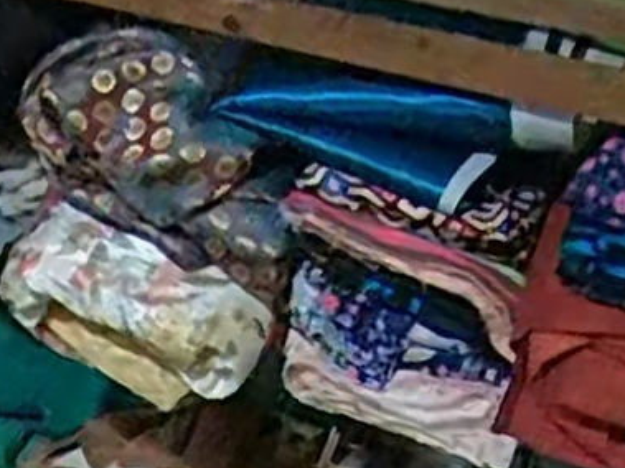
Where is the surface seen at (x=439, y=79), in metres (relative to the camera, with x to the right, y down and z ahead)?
(0.080, -0.098, 0.646)

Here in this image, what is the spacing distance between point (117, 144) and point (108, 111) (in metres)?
0.03

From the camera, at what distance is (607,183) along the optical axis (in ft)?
2.02

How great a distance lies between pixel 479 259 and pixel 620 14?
202 millimetres

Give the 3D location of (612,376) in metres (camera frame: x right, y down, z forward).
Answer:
(0.176, 0.085, 0.608)

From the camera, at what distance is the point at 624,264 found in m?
0.62

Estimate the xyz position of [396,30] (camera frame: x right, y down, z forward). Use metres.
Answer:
(0.054, -0.132, 0.655)

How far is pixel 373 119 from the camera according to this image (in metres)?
0.68

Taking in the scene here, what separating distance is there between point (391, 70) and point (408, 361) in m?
0.21

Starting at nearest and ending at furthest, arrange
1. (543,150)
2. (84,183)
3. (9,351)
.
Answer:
(543,150), (84,183), (9,351)

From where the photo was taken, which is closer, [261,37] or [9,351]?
[261,37]

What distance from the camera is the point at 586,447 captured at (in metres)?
0.62

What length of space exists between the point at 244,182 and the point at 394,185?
4.08 inches

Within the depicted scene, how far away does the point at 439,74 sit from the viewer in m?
0.65

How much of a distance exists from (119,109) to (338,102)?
15.6cm

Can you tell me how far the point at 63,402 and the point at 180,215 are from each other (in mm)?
415

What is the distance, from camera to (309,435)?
96.9 cm

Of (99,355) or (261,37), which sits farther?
(99,355)

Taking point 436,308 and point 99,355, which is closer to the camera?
point 436,308

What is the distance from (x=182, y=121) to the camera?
2.261 feet

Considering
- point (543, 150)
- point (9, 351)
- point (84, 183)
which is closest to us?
point (543, 150)

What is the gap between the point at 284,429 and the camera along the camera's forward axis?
973 millimetres

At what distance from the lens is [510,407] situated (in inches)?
24.38
